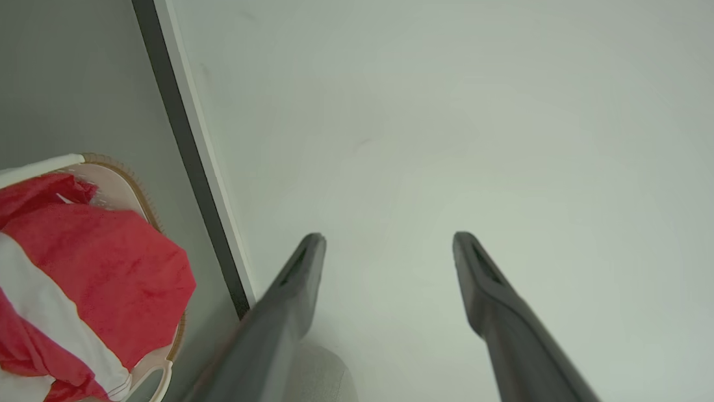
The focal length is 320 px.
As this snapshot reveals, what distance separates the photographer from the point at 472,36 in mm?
471

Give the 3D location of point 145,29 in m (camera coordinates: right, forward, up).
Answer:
(-0.358, 0.562, 0.290)

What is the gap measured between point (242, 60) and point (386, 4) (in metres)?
0.26

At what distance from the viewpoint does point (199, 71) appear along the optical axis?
58.2cm

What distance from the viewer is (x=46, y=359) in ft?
0.98

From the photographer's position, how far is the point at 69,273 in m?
0.32

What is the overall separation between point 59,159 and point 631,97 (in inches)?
28.24

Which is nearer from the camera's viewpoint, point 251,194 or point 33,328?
point 33,328

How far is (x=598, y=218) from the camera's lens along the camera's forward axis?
0.55 meters

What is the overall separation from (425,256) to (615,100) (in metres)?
0.43

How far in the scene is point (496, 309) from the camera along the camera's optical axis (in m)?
0.07

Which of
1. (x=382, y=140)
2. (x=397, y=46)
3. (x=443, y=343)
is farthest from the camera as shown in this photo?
(x=443, y=343)

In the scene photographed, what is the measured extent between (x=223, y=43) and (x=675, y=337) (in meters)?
1.10

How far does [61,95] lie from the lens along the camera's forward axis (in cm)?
44.5

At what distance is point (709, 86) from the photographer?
425mm

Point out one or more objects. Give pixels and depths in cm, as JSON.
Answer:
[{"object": "clothing", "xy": [94, 261], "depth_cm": 33.5}]

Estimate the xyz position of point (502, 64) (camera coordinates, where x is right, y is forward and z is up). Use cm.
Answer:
(22.4, 47.9, 21.0)

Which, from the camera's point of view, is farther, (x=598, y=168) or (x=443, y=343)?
(x=443, y=343)
